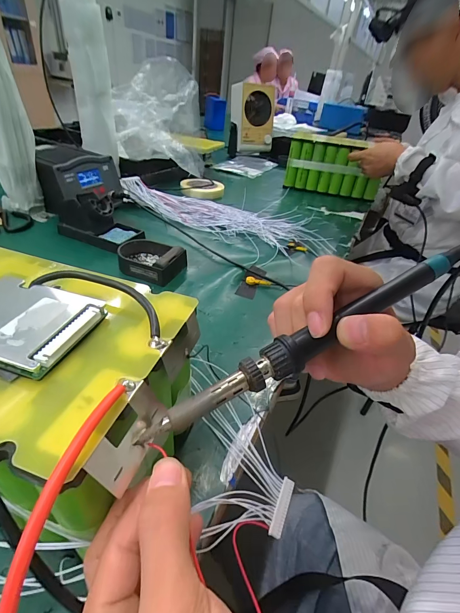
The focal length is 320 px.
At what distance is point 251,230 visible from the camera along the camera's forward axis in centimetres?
63.9

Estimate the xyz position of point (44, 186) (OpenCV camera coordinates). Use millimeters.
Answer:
(-373, -242, 637)

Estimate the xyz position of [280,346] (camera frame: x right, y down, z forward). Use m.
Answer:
(0.028, 0.022, 0.174)

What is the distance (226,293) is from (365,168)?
55.9cm

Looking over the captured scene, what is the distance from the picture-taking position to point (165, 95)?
2.626 ft

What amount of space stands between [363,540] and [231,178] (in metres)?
0.99

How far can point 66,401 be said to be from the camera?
0.16m

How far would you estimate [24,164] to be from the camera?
0.60m

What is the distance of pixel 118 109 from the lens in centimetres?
79.0

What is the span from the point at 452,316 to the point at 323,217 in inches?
22.50

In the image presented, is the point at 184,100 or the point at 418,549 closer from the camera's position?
the point at 184,100

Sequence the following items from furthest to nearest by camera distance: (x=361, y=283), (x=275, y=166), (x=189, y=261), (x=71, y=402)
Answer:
(x=275, y=166), (x=189, y=261), (x=361, y=283), (x=71, y=402)

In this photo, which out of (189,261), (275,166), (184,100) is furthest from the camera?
(275,166)

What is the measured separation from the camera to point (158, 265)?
478 mm

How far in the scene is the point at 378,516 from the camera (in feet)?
3.14

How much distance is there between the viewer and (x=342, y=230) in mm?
710

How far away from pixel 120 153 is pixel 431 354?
0.82m

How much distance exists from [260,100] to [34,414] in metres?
1.38

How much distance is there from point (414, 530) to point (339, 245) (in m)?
0.88

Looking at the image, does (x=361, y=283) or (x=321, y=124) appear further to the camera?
(x=321, y=124)

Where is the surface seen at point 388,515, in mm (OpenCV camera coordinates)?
(479, 633, 958)

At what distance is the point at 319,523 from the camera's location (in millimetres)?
438

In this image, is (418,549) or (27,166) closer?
(27,166)
